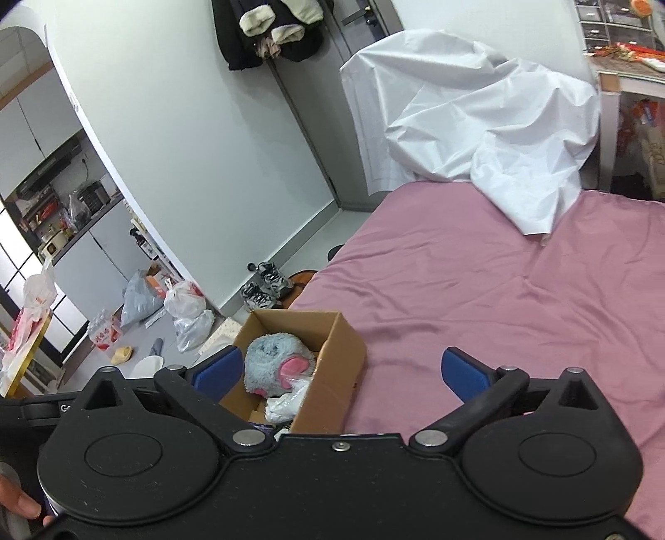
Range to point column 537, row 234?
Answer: Roughly 42.6 centimeters from the viewpoint.
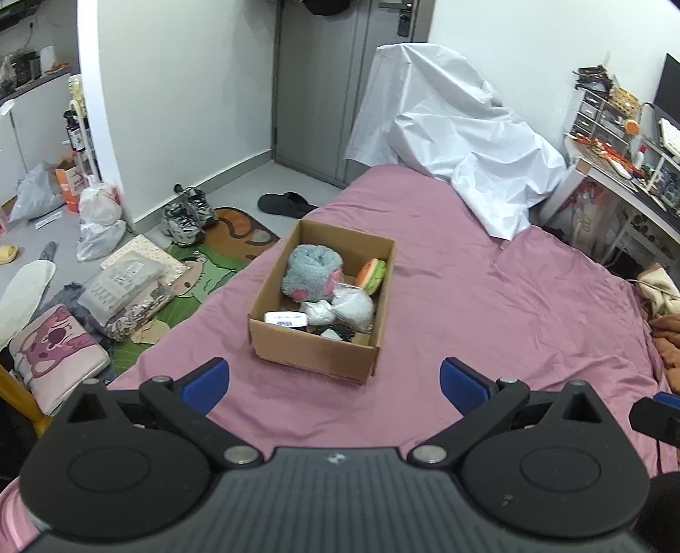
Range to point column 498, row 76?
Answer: Roughly 93.0 centimeters from the viewpoint.
